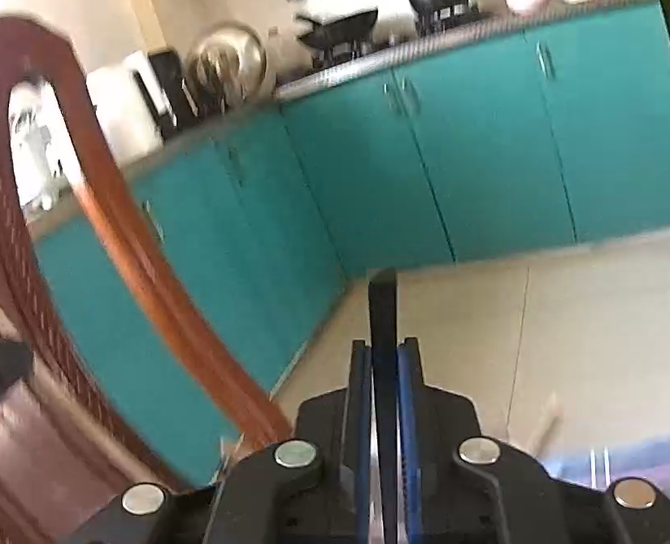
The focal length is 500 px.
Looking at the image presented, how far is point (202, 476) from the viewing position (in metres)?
1.079

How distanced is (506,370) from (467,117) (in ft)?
2.317

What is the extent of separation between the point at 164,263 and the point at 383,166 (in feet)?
3.914

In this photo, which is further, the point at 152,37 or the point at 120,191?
the point at 152,37

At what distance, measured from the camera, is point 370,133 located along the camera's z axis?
4.829 ft

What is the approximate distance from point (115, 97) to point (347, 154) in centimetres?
74.2

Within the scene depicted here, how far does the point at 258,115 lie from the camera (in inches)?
56.93

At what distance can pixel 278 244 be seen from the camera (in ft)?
4.794

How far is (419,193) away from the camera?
1.515m

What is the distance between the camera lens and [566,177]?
131.0 cm

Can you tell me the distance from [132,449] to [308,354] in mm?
1170

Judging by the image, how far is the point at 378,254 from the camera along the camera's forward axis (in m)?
1.684

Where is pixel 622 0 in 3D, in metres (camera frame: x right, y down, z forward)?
(0.729, -0.692, 0.993)

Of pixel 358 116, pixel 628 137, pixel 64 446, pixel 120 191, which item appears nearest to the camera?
pixel 64 446

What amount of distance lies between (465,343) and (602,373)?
395 mm

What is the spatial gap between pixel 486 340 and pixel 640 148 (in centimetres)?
69.2

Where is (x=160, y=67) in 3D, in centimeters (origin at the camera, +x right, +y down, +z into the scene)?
(-52.2, -58.0, 131.7)

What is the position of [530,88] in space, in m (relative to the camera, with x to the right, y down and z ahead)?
(0.526, -0.496, 1.222)

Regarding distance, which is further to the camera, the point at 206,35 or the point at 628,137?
the point at 206,35

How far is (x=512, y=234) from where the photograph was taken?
1.470m

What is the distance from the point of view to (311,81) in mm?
1451

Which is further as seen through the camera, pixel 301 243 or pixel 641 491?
pixel 301 243

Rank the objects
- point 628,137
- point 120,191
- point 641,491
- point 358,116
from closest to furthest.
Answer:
point 641,491 → point 120,191 → point 628,137 → point 358,116
